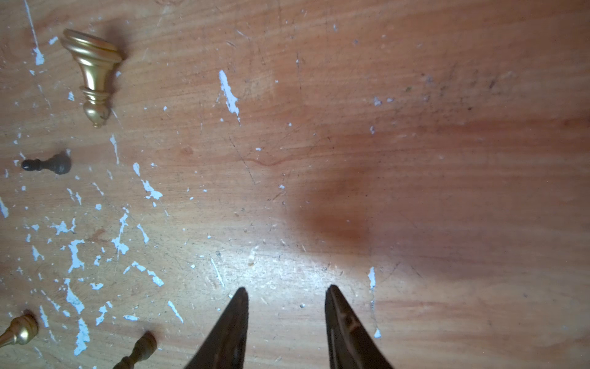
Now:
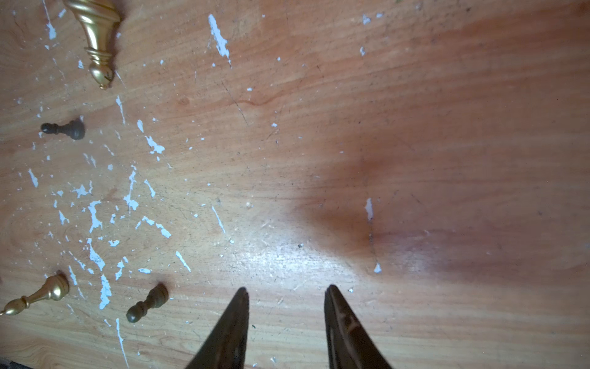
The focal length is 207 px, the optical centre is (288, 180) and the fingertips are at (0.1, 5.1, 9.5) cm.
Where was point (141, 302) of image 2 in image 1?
[127, 357]
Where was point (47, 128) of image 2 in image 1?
[28, 166]
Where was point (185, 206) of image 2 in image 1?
[182, 256]
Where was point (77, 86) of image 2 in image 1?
[65, 118]
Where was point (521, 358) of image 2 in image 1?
out of view
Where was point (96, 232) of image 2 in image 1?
[77, 273]
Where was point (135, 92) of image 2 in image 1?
[133, 133]
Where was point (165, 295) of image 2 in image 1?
[153, 346]
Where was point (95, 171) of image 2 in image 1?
[80, 209]
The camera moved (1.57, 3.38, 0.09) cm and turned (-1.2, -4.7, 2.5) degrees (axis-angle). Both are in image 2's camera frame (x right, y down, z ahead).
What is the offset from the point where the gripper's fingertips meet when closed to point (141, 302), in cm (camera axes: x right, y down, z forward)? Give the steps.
In image 1: (127, 357)
Lens distortion: small
With the camera's turn undone = (127, 357) rotated by (1.2, 4.7, -2.5) degrees = (162, 346)
Parallax in y = 346 - 302 = 44 px
Pixels from centre = 346 - 180 = 166 px
Depth = (focal length · move down - pixels from centre · move ahead) / parallax = (207 · 3.38 - 166 · 0.09) / 44 = (699.66 - 14.94) / 44 = 684.72 / 44 = 15.6 cm
Right of the camera ≈ -11.0 cm
Down from the camera ≈ 8.6 cm
From the fingertips = (right, down, depth) - fingertips = (-11.0, 8.6, 15.6) - (0.1, 5.1, 9.5) = (-11.1, 3.5, 6.1) cm
Is that point where the fingertips would close? no
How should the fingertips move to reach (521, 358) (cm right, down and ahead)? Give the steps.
In image 1: out of view, so can't triangulate
Depth by eye ≈ 10.7 cm
Right of the camera ≈ 12.0 cm
Down from the camera ≈ 8.6 cm
From the fingertips = (right, down, depth) - fingertips = (12.0, 8.6, 10.7) - (0.1, 5.1, 9.5) = (11.9, 3.5, 1.2) cm
Is that point where the fingertips would close? no
